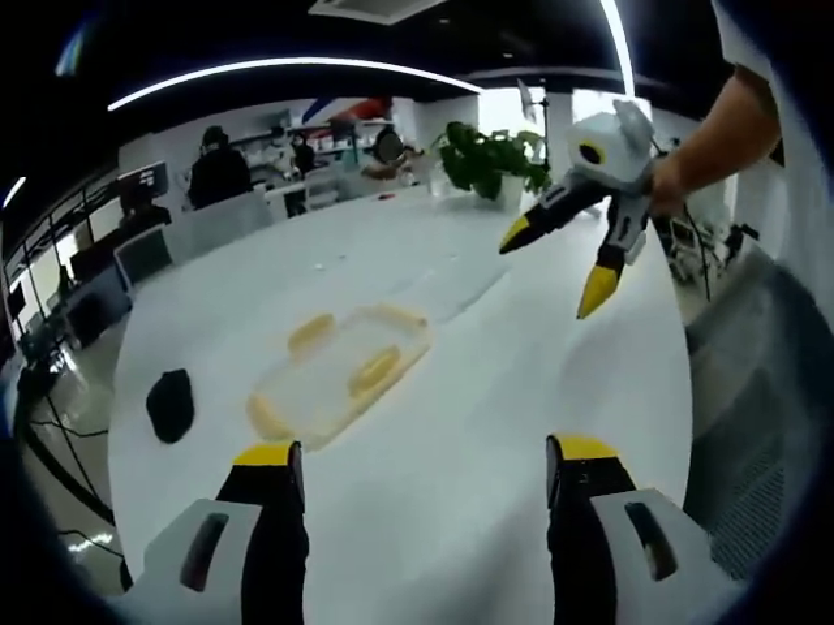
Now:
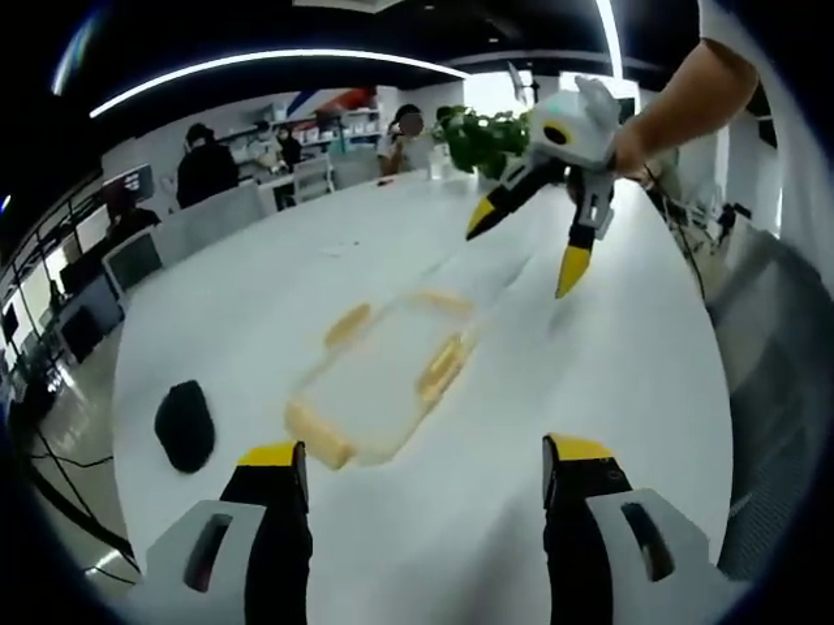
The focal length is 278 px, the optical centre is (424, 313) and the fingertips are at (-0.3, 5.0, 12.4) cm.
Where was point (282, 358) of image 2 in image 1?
[256, 357]
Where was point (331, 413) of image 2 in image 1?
[285, 406]
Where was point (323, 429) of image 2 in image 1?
[278, 419]
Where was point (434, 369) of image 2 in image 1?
[366, 375]
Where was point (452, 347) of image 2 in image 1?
[389, 356]
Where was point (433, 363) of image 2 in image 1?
[365, 370]
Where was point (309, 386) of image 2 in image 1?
[270, 382]
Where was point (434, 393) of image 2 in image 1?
[367, 396]
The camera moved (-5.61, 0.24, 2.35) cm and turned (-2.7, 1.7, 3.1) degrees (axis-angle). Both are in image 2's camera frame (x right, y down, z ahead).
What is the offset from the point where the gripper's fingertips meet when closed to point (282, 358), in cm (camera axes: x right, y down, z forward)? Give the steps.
Match in image 1: (256, 357)
Lens distortion: too large to triangulate
Depth ≈ 25.1 cm
Right of the camera ≈ -14.3 cm
Down from the camera ≈ 4.6 cm
From the fingertips = (right, down, depth) - fingertips = (-14.3, 4.6, 25.1) - (-0.3, 5.0, 12.4) = (-14.0, -0.4, 12.7) cm
If I closed now, would that point be between the fingertips? no
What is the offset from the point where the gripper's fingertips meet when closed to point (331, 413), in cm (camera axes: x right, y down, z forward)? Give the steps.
Match in image 1: (285, 406)
Lens distortion: too large to triangulate
Depth ≈ 19.8 cm
Right of the camera ≈ -7.3 cm
Down from the camera ≈ 7.8 cm
From the fingertips = (right, down, depth) - fingertips = (-7.3, 7.8, 19.8) - (-0.3, 5.0, 12.4) = (-7.0, 2.8, 7.4) cm
If I closed now, would that point be between the fingertips? no
